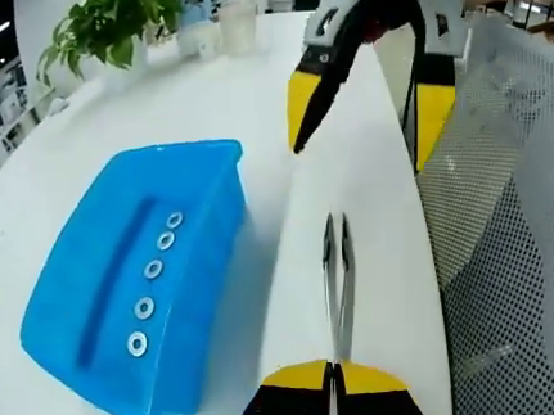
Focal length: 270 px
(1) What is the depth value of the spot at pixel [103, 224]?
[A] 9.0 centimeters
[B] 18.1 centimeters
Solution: [B] 18.1 centimeters
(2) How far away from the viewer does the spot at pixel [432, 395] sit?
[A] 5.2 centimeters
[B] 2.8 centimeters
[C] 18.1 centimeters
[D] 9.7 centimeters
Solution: [D] 9.7 centimeters
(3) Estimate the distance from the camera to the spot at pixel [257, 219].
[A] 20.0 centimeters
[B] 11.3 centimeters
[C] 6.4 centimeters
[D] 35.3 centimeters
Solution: [A] 20.0 centimeters
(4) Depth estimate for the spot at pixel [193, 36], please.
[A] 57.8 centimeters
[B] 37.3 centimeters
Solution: [A] 57.8 centimeters
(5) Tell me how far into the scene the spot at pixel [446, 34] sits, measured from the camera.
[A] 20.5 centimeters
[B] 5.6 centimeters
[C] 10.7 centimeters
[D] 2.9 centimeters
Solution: [C] 10.7 centimeters
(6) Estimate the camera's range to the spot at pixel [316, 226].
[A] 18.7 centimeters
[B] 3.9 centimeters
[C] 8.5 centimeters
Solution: [A] 18.7 centimeters
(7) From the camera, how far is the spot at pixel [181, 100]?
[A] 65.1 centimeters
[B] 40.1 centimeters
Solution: [B] 40.1 centimeters
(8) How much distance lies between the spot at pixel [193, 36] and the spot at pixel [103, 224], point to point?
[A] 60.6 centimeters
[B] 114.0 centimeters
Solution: [A] 60.6 centimeters
